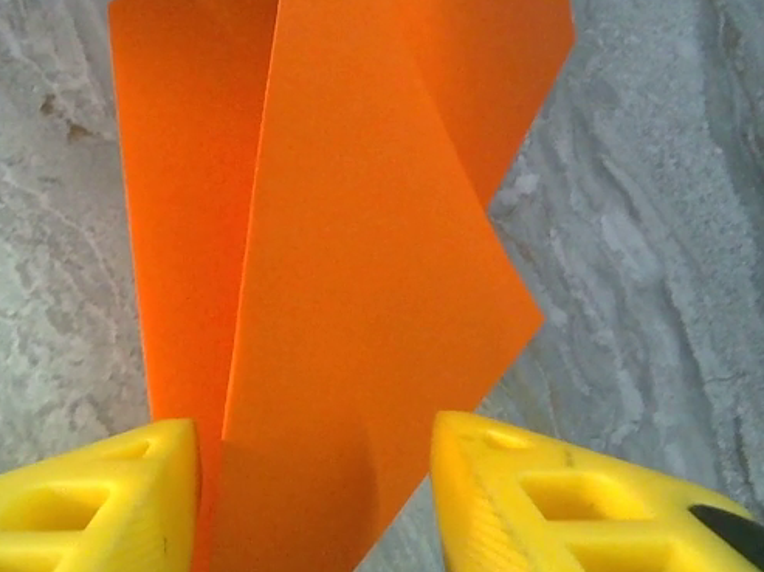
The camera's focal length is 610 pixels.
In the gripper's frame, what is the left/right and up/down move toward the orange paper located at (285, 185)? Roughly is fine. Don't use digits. Left: zero centimetres / up: four centimetres.
